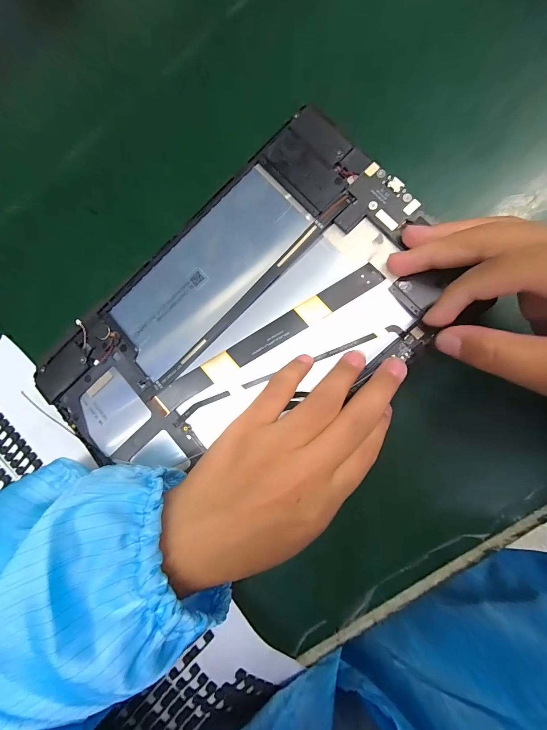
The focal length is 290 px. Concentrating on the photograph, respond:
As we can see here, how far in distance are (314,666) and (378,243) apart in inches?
10.16

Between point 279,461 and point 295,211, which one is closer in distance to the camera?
point 279,461

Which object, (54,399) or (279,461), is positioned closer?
(279,461)

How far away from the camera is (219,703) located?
0.603 feet

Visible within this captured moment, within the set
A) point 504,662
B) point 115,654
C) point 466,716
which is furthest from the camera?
point 504,662

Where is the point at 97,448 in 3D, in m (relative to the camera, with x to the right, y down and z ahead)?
(-0.111, 0.053, 0.187)

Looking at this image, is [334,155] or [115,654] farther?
[334,155]

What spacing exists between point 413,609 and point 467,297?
0.218 m

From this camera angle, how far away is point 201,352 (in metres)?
0.180

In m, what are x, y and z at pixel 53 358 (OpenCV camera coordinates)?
(-0.144, -0.004, 0.193)

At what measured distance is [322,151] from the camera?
169 millimetres

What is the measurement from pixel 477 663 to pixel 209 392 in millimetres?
215

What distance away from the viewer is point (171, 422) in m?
0.179

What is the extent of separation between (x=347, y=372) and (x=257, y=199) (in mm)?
119

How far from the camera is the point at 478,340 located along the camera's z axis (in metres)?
0.126

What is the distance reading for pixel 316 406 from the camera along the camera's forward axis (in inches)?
5.32

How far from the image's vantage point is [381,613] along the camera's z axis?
7.03 inches

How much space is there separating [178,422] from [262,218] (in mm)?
134

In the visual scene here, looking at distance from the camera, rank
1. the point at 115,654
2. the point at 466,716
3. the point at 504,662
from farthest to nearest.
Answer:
the point at 504,662
the point at 466,716
the point at 115,654

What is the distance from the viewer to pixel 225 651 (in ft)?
0.601

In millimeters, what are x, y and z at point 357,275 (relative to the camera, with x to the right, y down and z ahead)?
(48, -51, 167)

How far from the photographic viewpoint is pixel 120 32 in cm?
40.2

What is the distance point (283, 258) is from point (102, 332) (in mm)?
123
